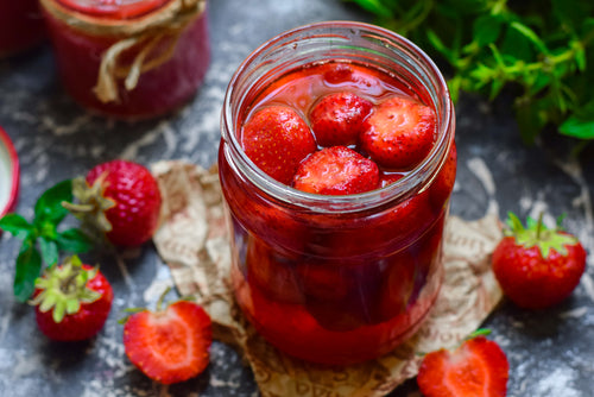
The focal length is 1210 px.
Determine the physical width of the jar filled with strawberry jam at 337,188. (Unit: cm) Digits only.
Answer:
8.1
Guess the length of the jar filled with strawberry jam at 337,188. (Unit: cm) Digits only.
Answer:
12.1
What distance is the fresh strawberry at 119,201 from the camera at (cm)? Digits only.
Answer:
49.9
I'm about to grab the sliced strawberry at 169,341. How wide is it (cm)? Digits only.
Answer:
3.5
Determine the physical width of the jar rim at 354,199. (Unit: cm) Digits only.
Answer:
7.7
